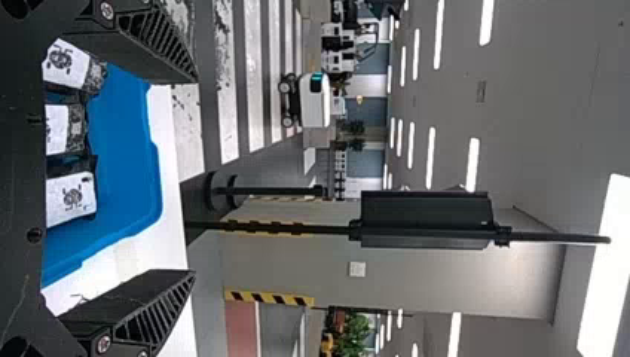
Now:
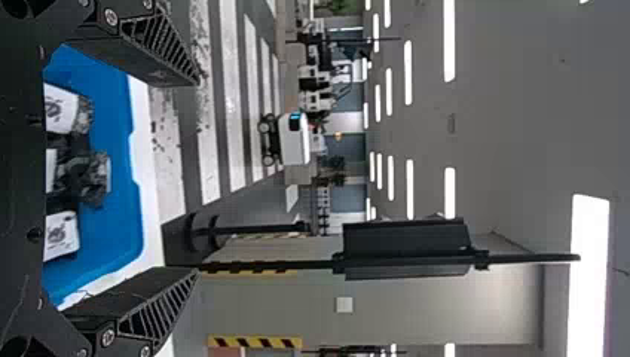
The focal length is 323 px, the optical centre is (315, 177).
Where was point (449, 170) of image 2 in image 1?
[473, 140]
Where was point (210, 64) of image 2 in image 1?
[231, 18]
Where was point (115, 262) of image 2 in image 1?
[133, 226]
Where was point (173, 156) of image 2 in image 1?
[192, 114]
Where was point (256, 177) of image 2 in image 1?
[275, 138]
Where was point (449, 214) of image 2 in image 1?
[469, 186]
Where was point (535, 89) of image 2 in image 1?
[582, 57]
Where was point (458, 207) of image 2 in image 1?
[480, 179]
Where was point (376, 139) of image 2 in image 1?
[399, 104]
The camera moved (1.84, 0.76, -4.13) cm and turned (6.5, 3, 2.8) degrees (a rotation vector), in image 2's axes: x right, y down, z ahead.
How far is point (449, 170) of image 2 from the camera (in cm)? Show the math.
In image 1: (473, 140)
Lens distortion: small
Without the rotation = (473, 140) rotated by (-6.5, -3, -2.8) degrees = (450, 170)
Disparity in x = 450 - 449 = 1 px, too small to triangulate
Estimated depth: about 442.9 cm
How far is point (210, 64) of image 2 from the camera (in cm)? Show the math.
In image 1: (231, 18)
Lens distortion: small
Without the rotation = (231, 18) rotated by (-6.5, -3, -2.8) degrees = (210, 64)
Disparity in x = 210 - 210 = 0 px, too small to triangulate
Estimated depth: about 297.6 cm
